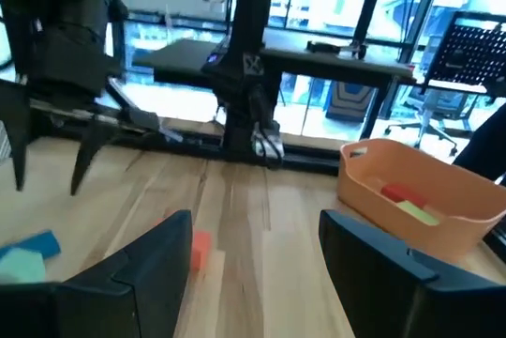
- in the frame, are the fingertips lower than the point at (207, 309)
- No.
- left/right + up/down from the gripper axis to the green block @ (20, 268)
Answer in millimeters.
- It's 198 mm left and 120 mm down in the gripper's frame.
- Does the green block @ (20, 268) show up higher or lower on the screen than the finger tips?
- The green block @ (20, 268) is lower in the photo.
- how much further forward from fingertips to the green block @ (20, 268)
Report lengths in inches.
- 4.9 in ahead.
